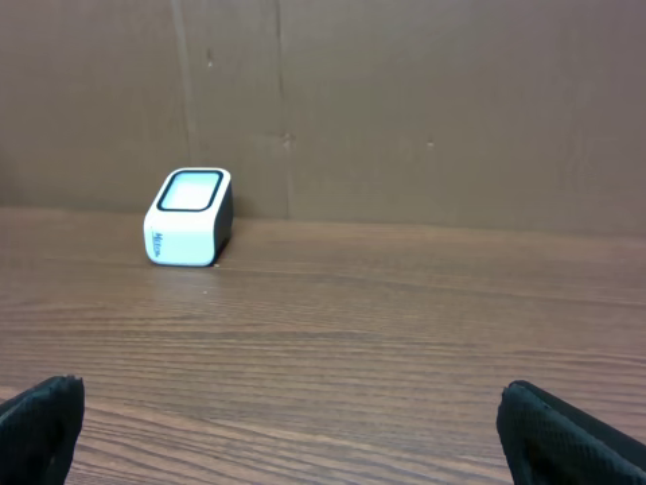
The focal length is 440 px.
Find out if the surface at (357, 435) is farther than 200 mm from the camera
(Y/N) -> Y
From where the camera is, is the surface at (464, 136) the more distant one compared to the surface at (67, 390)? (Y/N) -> Y
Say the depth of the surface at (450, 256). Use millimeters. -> About 534 mm
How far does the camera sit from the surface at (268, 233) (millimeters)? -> About 603 mm
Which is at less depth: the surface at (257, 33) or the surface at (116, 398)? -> The surface at (116, 398)
